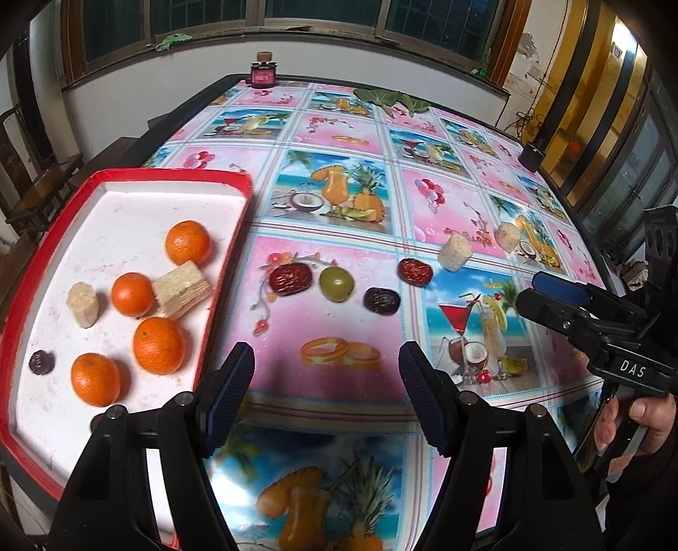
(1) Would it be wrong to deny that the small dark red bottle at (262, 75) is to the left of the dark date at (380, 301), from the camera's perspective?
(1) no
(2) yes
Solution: (2) yes
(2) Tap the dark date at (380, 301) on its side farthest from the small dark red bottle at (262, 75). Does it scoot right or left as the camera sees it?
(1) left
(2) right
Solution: (1) left
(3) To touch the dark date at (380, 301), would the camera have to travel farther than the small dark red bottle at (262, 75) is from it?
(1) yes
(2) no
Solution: (2) no
